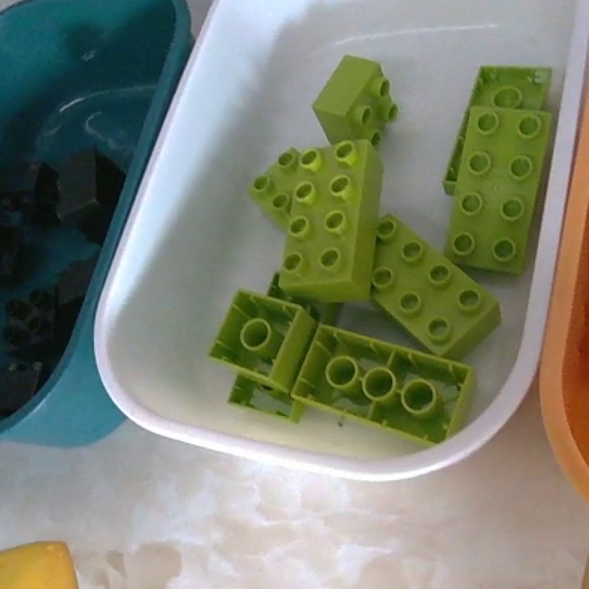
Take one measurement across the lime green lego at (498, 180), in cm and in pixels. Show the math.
True span: about 6.4 cm
Opposite edges: (483, 267), (512, 108)
Span in the image = sqrt((512 - 483)^2 + (267 - 108)^2) = 162 px
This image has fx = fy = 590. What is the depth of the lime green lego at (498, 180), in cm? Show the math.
Distance = focal length * true span / span in the image = 590 * 6.4 / 162 = 23.3 cm
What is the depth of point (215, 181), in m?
0.28
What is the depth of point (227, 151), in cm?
28.2
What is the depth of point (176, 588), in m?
0.25
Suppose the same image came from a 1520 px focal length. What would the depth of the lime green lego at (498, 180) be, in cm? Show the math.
Distance = focal length * true span / span in the image = 1520 * 6.4 / 162 = 60.0 cm
